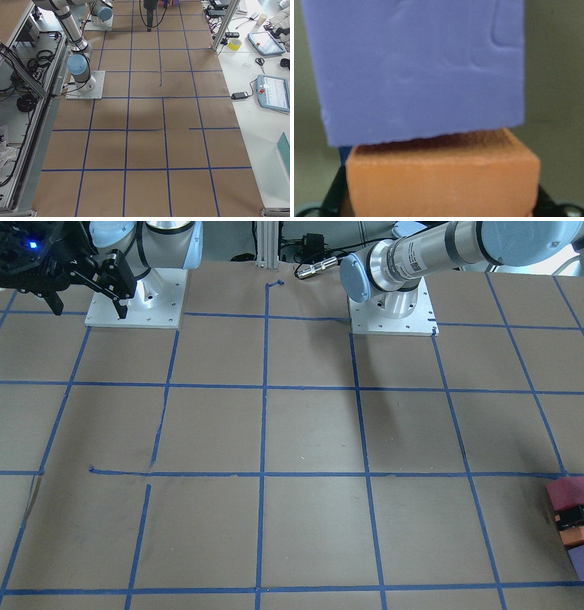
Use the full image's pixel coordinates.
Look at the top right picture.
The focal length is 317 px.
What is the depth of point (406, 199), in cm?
9.8
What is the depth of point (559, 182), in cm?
16.4
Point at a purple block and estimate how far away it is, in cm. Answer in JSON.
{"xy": [417, 40], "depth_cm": 7.6}
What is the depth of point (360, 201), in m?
0.098
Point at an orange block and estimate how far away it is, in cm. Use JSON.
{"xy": [444, 203], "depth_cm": 9.8}
